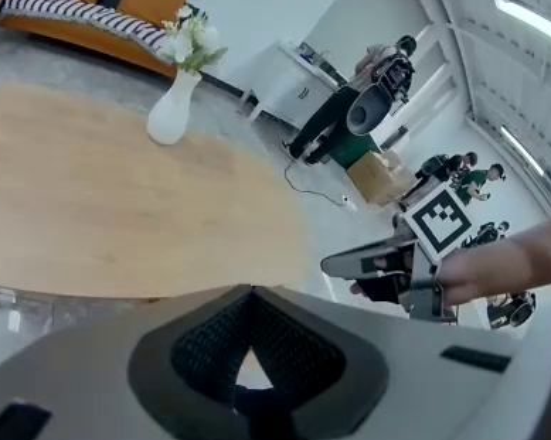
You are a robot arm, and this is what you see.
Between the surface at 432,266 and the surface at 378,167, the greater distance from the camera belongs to the surface at 378,167.
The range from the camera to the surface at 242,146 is 1.63 m.
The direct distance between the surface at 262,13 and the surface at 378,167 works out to 2.31 m.
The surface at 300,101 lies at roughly 2.03 m from the camera.
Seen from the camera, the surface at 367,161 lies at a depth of 2.81 m.
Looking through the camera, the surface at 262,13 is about 1.49 m away.
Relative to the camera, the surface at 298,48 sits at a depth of 1.83 m.
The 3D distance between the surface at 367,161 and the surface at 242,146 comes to 1.95 m.
